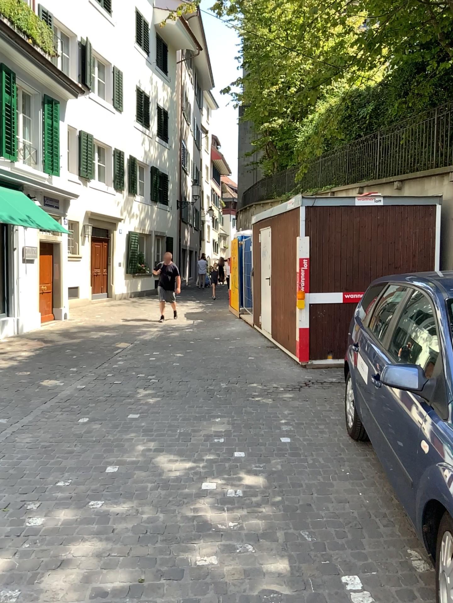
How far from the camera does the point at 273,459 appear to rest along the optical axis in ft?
13.1

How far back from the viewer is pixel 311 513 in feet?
10.2

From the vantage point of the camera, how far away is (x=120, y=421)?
487 cm

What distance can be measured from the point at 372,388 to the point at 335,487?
32.7 inches

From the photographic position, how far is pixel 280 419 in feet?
16.1

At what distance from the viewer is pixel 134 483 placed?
3590 millimetres

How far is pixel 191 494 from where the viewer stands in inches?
134

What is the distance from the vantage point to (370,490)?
3430mm

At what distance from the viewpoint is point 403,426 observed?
2484mm

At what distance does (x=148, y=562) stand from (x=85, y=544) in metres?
0.43

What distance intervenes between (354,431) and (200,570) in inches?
86.4

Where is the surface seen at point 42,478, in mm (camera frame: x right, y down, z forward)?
(-1352, 1306, 3689)

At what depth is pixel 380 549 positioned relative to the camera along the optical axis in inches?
107

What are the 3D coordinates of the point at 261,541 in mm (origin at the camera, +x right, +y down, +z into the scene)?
(192, 1350, 2811)

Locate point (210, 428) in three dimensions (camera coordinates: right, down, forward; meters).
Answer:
(-0.16, 1.19, 4.66)
